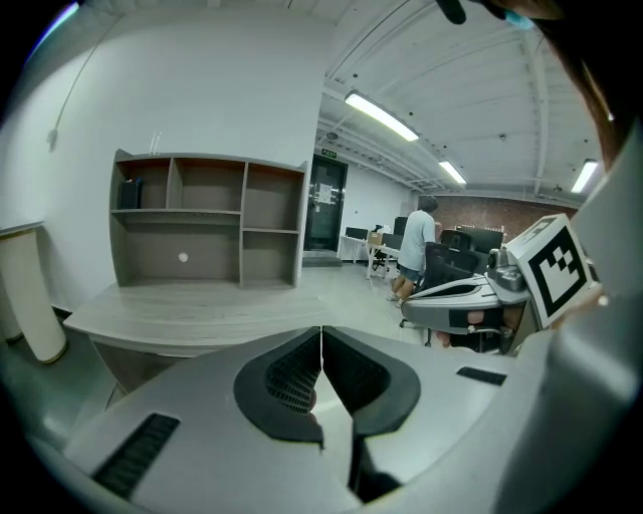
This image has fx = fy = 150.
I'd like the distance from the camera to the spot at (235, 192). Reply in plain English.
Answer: It's 61.3 cm away.
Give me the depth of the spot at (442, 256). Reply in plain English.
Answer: 116.8 cm.
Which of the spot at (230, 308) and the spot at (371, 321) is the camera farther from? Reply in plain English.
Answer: The spot at (371, 321) is farther.
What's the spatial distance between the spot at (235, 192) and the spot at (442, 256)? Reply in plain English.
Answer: About 162.5 cm.
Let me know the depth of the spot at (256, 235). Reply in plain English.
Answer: I'd estimate 71.0 cm.
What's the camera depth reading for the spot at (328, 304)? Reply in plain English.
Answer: Roughly 192.5 cm.
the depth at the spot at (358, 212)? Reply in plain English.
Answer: Around 404.6 cm.
